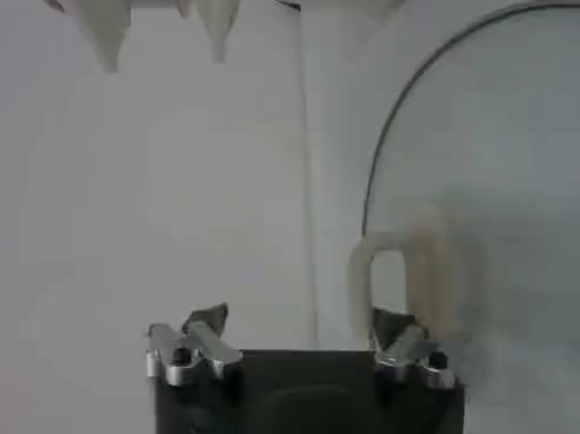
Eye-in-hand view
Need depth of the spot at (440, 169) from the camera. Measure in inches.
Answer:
Looks like 9.7 in.
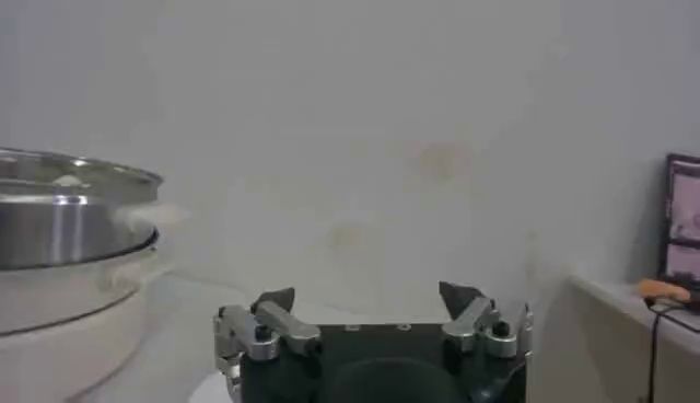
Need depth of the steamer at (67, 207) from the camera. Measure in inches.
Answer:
Looks like 12.5 in.
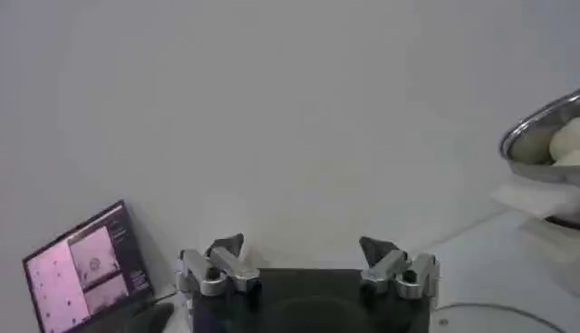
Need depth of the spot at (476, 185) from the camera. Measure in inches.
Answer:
Looks like 25.2 in.
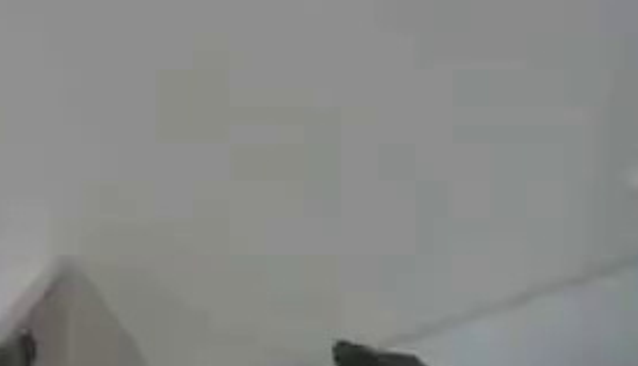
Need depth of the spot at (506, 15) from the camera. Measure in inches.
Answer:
Looks like 27.6 in.
